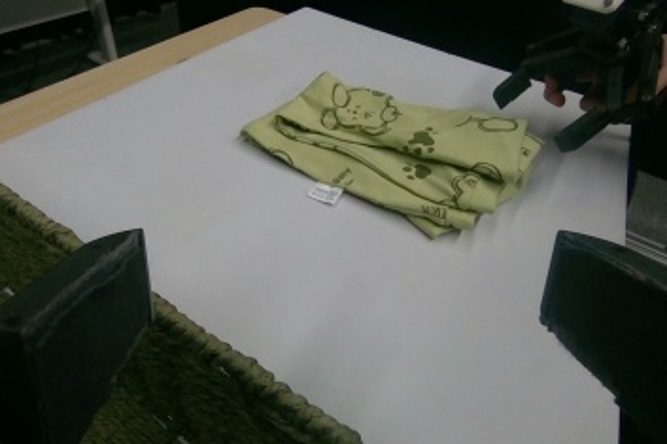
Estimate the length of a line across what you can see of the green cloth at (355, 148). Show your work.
Actual size ≈ 25.5 cm
Opposite edges: (250, 123), (518, 188)
Size in pixels = sqrt((518 - 250)^2 + (188 - 123)^2) = 276 px
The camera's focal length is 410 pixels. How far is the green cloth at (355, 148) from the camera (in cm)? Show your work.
Distance from the camera = focal length * actual size / size in pixels = 410 * 25.5 / 276 = 37.9 cm
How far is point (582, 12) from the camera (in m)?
0.357
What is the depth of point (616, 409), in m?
0.248
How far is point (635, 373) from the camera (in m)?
0.067
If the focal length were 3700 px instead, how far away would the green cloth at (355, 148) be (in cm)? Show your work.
Distance from the camera = focal length * actual size / size in pixels = 3700 * 25.5 / 276 = 341.8 cm
